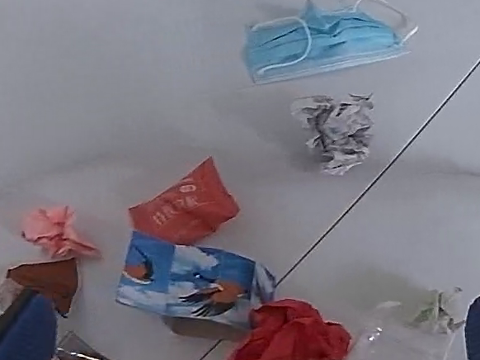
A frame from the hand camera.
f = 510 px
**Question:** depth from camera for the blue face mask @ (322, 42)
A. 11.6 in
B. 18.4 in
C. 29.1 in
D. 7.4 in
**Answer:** B

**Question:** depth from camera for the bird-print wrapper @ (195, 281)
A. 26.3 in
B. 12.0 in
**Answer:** B

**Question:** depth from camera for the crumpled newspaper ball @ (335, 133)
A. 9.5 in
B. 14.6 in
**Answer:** B

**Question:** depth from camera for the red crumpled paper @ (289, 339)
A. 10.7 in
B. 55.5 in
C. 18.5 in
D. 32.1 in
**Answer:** A

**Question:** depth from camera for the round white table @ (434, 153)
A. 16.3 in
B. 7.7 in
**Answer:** A

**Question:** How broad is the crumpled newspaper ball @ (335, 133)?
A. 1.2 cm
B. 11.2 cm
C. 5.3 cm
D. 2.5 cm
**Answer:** C

